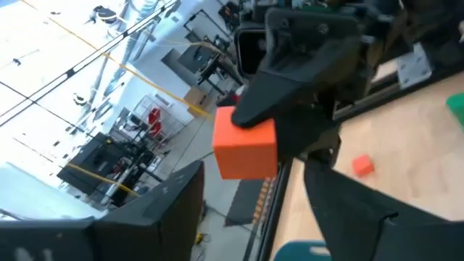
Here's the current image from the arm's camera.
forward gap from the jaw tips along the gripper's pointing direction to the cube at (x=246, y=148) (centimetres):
0.8
